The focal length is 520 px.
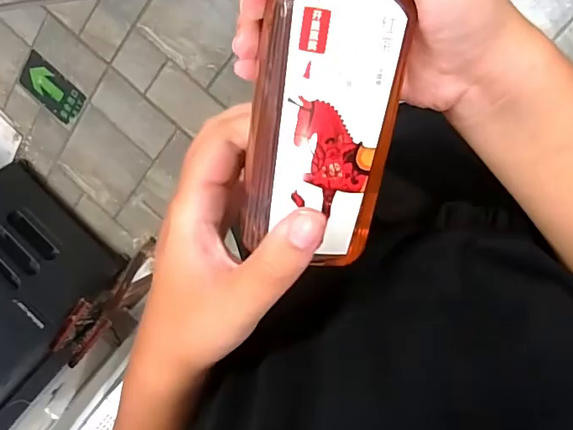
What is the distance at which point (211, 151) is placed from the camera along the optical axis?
254 millimetres

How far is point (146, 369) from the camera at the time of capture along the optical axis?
0.898 feet

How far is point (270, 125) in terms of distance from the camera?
206mm

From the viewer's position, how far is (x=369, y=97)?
19.7cm

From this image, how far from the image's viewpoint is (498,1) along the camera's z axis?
179mm

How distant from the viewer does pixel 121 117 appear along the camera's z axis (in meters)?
1.586

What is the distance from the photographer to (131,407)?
0.964 feet

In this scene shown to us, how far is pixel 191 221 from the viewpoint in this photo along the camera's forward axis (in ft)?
0.822

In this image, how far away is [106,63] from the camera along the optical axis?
150.6 centimetres

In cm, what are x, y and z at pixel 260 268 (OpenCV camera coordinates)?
(-1.1, 2.2, 21.7)
